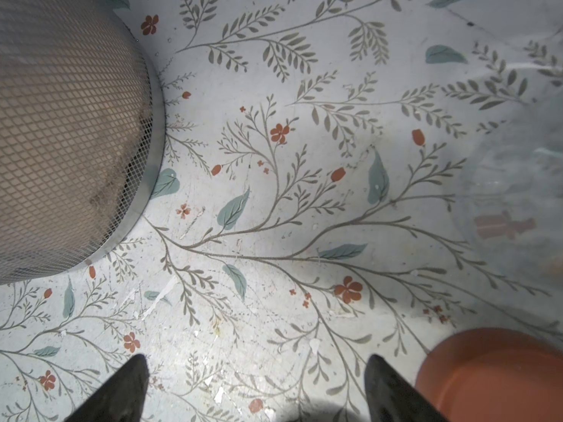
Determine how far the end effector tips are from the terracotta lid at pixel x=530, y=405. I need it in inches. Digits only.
5.2

